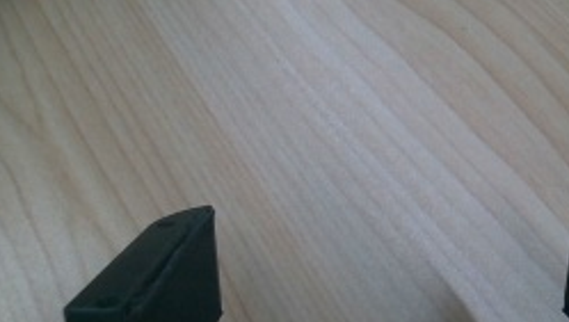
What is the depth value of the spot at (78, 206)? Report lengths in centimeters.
12.1 cm.
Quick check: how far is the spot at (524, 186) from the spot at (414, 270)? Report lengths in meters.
0.041 m.
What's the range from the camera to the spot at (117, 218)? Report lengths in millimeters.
120 mm.
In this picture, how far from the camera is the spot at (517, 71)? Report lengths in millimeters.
147 mm.
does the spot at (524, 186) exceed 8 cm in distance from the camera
Yes.
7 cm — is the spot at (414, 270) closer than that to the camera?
No.
